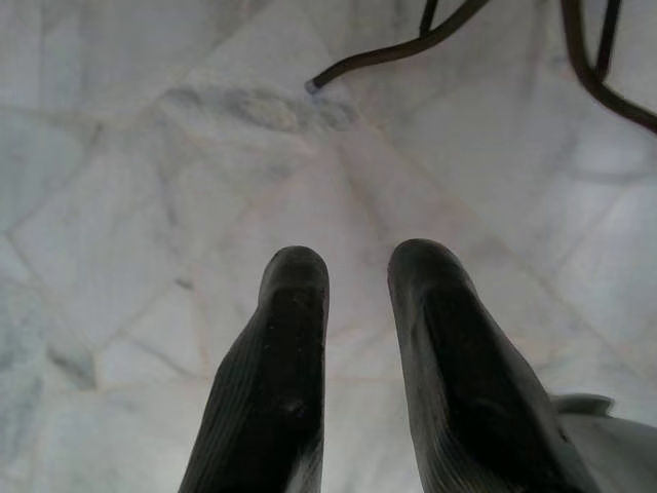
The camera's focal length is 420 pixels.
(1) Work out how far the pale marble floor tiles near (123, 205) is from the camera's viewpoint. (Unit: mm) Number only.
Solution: 801
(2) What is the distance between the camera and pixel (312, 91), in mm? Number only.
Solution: 785
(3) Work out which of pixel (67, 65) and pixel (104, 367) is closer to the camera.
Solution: pixel (104, 367)
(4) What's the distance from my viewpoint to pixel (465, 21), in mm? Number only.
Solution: 558
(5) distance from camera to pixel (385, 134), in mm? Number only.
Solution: 744
